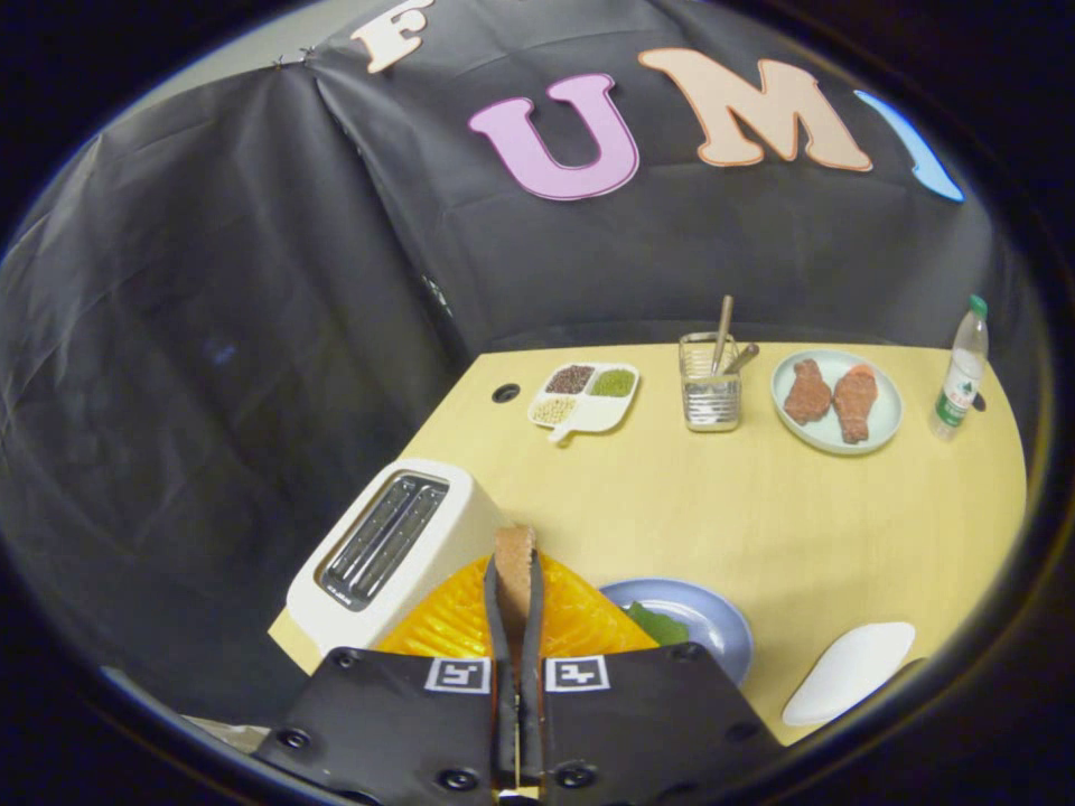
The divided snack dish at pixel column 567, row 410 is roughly 179 mm across.
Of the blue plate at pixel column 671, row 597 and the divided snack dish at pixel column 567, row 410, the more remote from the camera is the divided snack dish.
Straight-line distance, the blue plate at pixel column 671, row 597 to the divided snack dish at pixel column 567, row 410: 344 mm.
